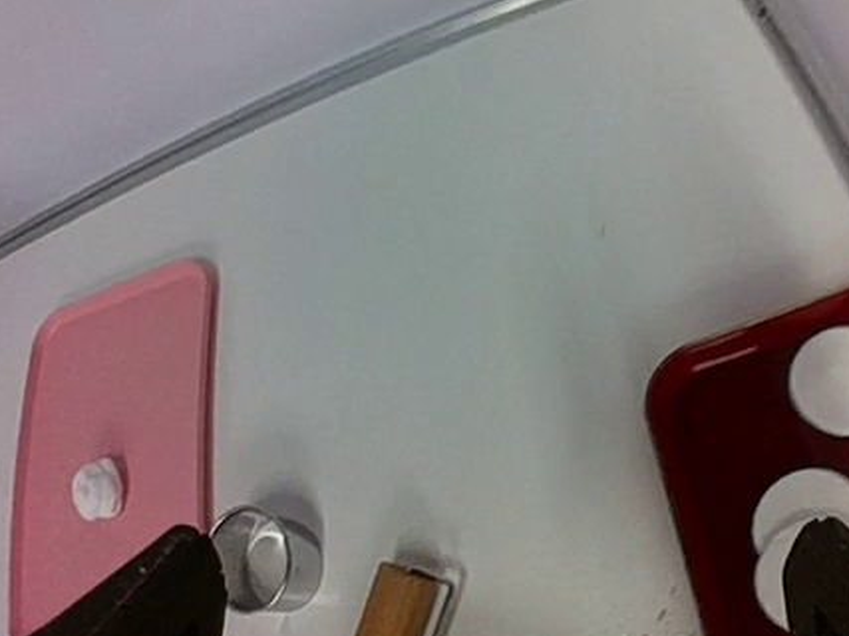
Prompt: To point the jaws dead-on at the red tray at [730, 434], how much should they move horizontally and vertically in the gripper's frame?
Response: right: 10.1 cm, down: 13.5 cm

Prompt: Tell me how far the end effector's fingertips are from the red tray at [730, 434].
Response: 23.5 cm

